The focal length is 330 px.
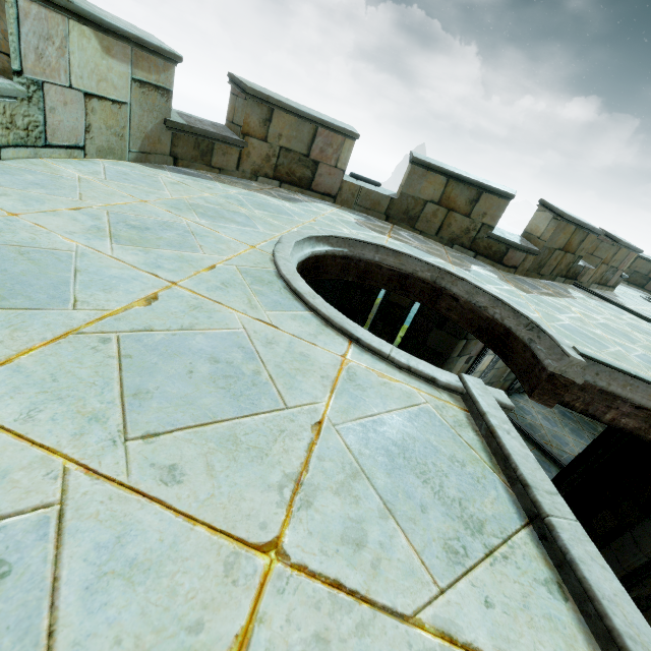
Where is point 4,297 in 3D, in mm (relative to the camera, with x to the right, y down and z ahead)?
(-1533, -134, 1555)

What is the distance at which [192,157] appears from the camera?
5328 millimetres

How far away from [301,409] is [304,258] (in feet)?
8.96

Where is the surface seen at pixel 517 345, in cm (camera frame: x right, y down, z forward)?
(254, 26, 431)

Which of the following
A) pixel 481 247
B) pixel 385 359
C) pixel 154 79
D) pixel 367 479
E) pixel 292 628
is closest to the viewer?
pixel 292 628

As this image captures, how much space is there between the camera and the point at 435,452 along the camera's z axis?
1.63m

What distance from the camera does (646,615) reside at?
4340 mm

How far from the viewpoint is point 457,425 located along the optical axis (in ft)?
6.16

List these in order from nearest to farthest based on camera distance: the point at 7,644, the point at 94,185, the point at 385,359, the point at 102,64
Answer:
the point at 7,644, the point at 385,359, the point at 94,185, the point at 102,64

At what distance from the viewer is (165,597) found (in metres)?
0.85

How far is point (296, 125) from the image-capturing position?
6.19m

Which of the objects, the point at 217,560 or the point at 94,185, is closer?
the point at 217,560

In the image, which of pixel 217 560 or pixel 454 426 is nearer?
pixel 217 560

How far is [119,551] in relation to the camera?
0.89 m

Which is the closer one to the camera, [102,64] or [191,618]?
[191,618]

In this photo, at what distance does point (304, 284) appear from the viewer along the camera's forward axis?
8.96 ft

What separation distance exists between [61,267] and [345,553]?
6.97ft

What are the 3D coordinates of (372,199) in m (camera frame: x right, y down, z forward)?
(1.07, -2.83, 7.34)

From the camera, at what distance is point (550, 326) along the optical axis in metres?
4.49

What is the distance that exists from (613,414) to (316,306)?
149 inches

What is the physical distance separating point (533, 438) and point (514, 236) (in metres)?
6.52

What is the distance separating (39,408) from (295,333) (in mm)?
1308

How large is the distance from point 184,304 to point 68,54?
3374 millimetres
